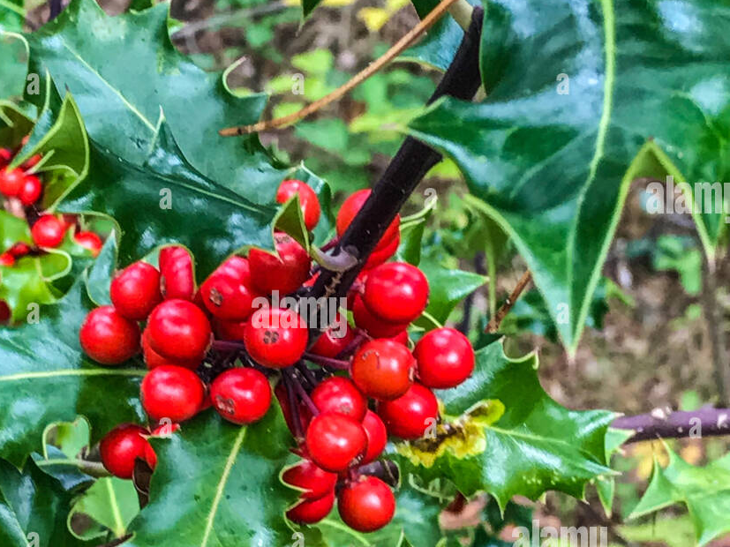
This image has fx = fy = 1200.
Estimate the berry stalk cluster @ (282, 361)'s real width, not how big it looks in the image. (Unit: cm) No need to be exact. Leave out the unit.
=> 6
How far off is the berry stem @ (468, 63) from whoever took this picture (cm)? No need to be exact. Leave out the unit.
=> 15
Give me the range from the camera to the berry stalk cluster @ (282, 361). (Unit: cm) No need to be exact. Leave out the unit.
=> 18
